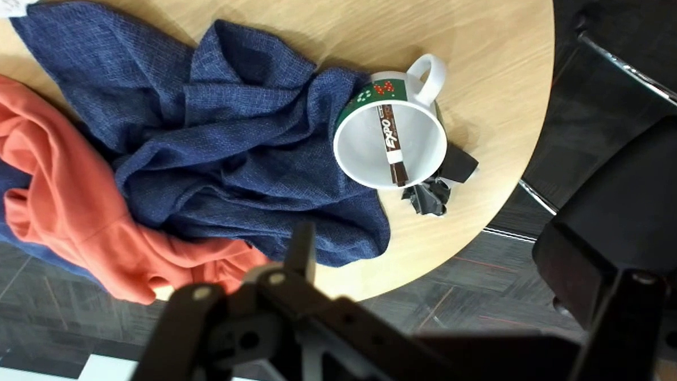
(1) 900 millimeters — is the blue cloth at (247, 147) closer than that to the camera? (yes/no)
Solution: yes
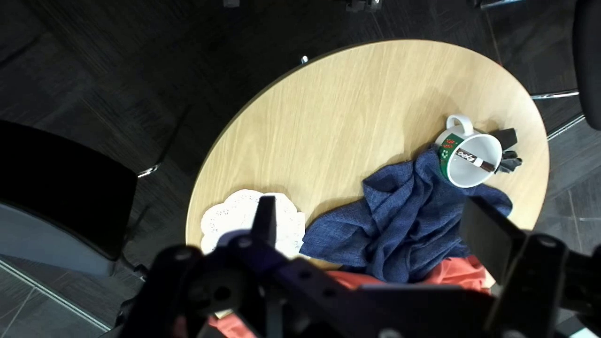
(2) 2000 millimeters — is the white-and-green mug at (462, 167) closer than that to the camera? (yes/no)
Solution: yes
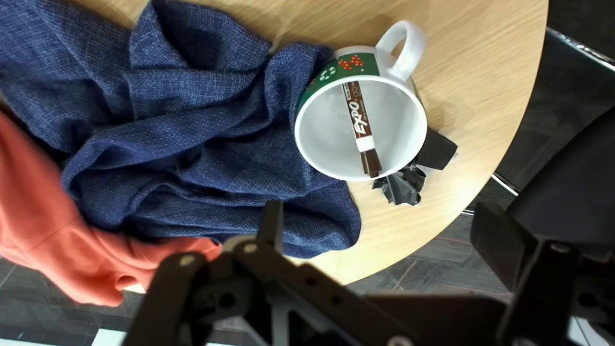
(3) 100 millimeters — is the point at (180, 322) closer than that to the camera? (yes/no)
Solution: yes
